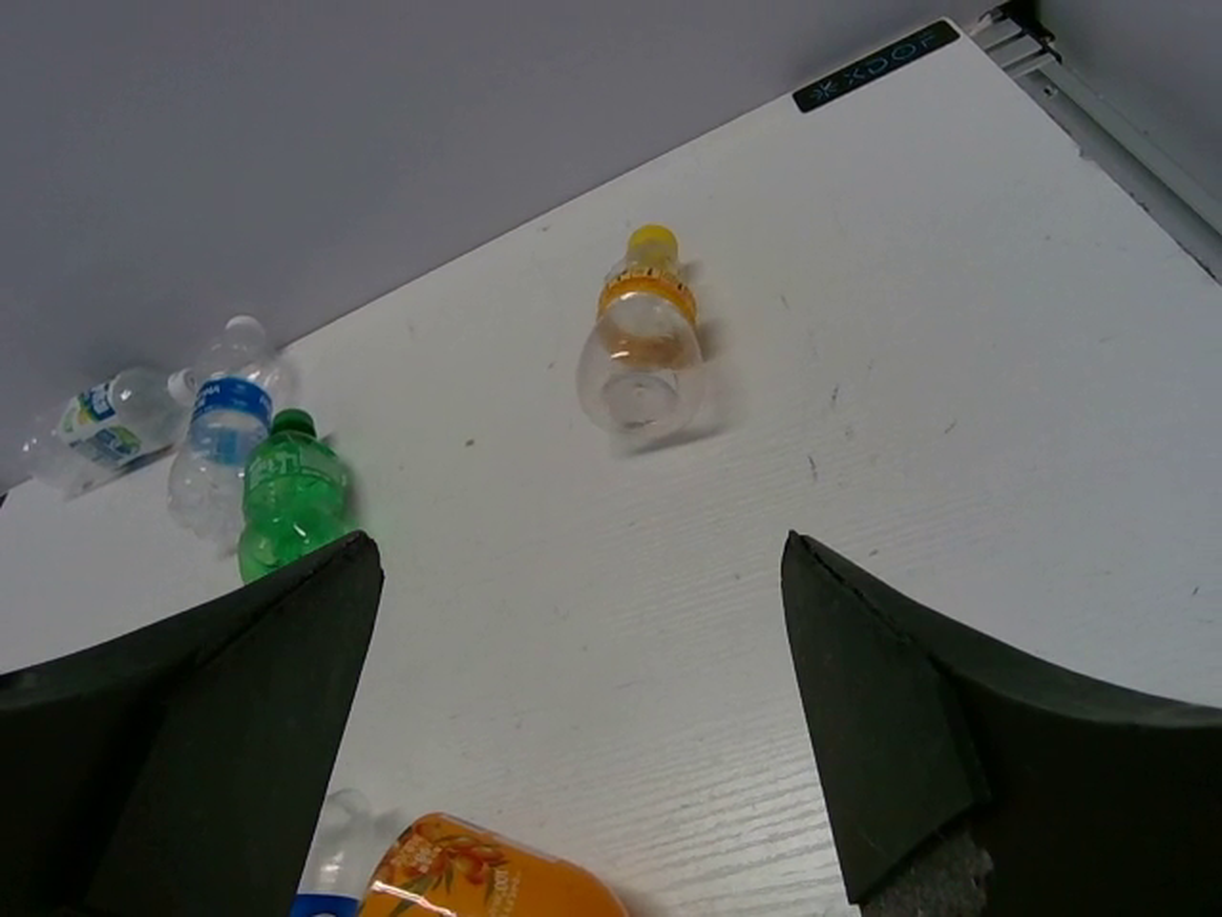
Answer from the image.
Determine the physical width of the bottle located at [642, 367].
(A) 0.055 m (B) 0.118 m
(A) 0.055 m
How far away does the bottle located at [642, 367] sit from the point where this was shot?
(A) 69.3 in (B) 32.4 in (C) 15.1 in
(C) 15.1 in
